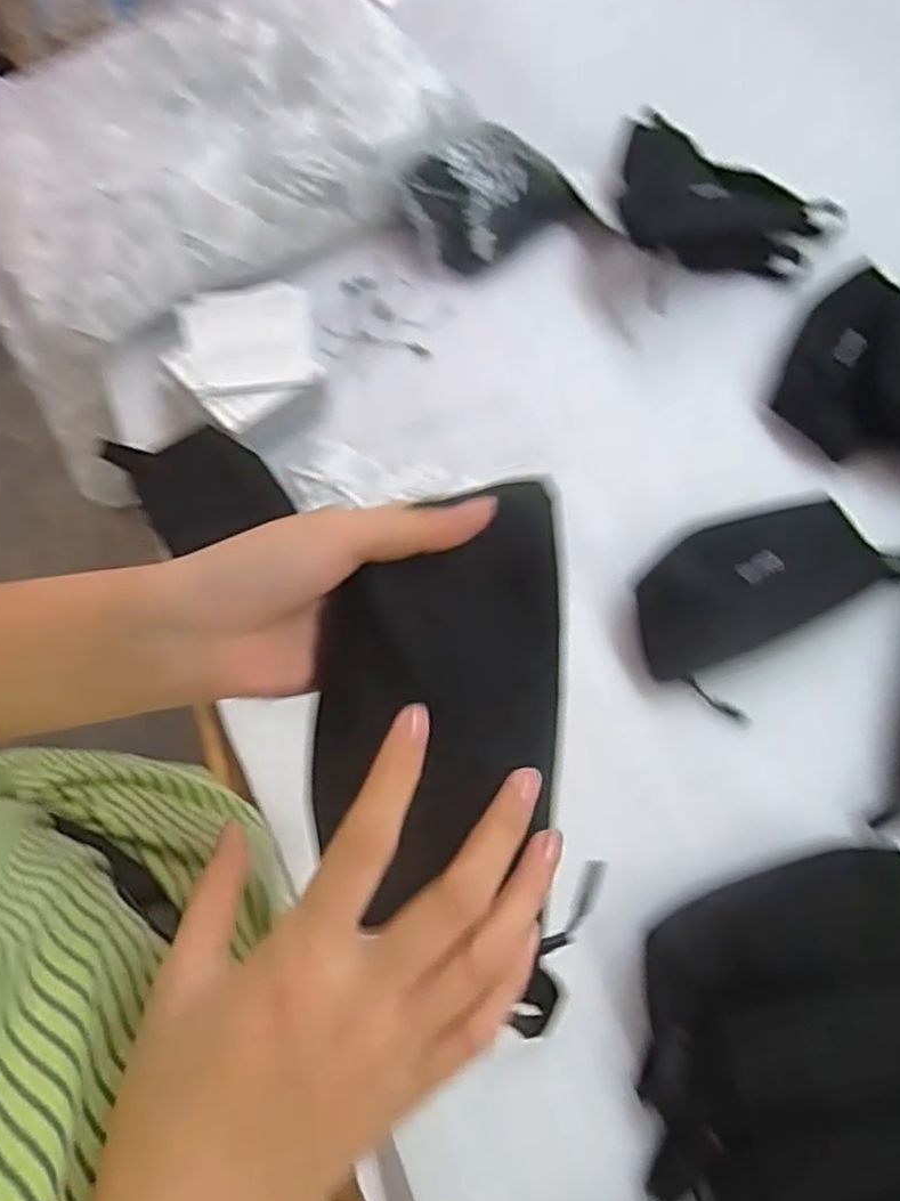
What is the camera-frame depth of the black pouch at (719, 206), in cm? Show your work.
Edge pixels: (619, 160), (800, 265)
Actual size across the view ≈ 18.4 cm
Size in the image = sqrt((800 - 619)^2 + (265 - 160)^2) = 209 px
Focal length ≈ 810 px
Depth = focal length * actual size / size in the image = 810 * 18.4 / 209 = 71.3 cm
